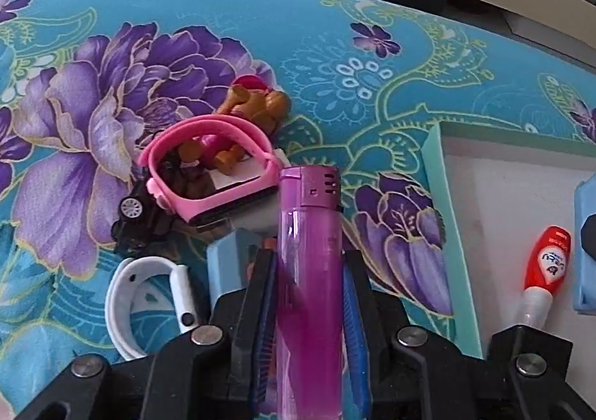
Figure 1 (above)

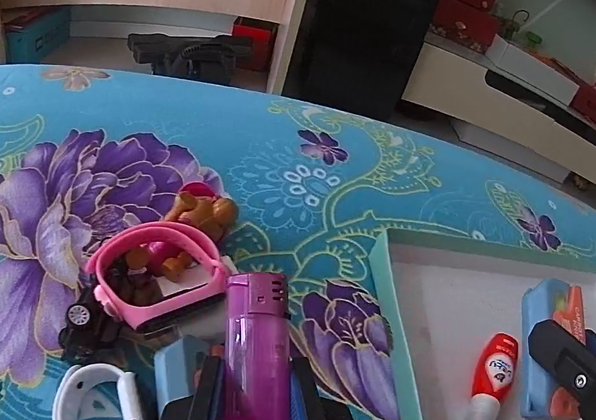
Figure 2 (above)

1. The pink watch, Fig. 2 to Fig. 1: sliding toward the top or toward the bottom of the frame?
toward the top
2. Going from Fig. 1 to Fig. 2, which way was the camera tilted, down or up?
up
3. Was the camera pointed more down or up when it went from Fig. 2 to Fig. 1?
down
